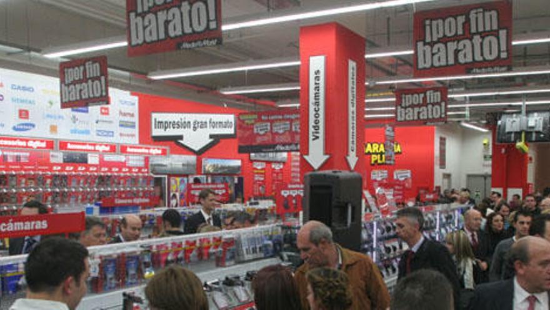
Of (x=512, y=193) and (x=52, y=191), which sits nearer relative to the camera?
(x=52, y=191)

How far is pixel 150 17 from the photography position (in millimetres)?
6219

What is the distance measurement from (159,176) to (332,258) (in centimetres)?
1333

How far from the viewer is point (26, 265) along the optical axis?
236cm

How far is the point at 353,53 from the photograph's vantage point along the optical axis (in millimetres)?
9477

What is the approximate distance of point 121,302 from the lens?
3723mm

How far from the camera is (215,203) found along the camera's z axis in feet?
25.2

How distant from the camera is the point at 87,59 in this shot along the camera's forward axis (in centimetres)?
988

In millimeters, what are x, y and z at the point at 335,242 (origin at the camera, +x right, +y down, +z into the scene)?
(557, 794, 4863)

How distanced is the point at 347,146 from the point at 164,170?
8881 millimetres

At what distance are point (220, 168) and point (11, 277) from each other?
15.5 metres

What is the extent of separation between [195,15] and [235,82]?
1358 cm

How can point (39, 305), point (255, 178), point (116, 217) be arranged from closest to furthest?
point (39, 305) → point (116, 217) → point (255, 178)

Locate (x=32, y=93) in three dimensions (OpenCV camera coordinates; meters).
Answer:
(-5.98, -1.51, 13.16)

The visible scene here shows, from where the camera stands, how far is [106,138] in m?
15.0

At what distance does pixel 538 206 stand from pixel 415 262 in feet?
21.1

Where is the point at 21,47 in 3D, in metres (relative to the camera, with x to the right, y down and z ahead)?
(-5.66, -2.39, 11.88)

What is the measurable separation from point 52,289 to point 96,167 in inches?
507

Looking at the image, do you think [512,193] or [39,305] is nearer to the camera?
[39,305]

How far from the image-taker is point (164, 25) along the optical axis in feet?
20.0

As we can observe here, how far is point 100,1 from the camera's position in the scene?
1090cm

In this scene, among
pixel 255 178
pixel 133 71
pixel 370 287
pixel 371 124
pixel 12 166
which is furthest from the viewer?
pixel 371 124

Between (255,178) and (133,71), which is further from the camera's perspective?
(255,178)
